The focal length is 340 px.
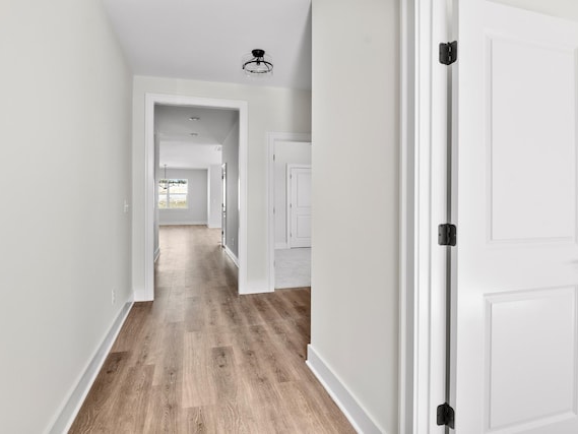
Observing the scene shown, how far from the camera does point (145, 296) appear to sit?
12.4 feet

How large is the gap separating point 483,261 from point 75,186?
6.65 feet

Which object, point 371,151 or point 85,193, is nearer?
point 371,151

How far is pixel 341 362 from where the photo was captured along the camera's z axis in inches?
74.1

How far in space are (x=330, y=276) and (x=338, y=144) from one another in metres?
0.78

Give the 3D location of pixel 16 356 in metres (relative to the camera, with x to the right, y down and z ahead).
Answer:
(-0.99, 0.50, 1.21)

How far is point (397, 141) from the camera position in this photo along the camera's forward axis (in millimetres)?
1395

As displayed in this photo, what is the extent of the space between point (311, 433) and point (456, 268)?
1.06m

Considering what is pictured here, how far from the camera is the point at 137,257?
3.76m

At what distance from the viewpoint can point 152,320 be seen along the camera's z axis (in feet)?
10.4

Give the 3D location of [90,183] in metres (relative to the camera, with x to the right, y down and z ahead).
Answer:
(-1.26, -0.21, 2.12)

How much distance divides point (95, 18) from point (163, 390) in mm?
2433

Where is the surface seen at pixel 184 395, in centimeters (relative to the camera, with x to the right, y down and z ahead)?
(-60, 103, 194)

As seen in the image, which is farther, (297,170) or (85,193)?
(297,170)

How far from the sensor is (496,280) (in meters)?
1.37

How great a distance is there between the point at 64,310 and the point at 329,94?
188 centimetres

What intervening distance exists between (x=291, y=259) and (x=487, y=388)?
539 cm

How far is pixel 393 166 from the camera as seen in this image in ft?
4.67

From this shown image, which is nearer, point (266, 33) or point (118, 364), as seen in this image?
point (118, 364)

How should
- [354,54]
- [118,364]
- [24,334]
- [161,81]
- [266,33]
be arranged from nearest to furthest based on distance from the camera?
[24,334] < [354,54] < [118,364] < [266,33] < [161,81]

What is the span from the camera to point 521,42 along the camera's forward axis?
140 cm

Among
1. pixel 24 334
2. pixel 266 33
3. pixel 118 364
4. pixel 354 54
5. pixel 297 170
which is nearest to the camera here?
pixel 24 334

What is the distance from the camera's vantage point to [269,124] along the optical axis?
417 centimetres
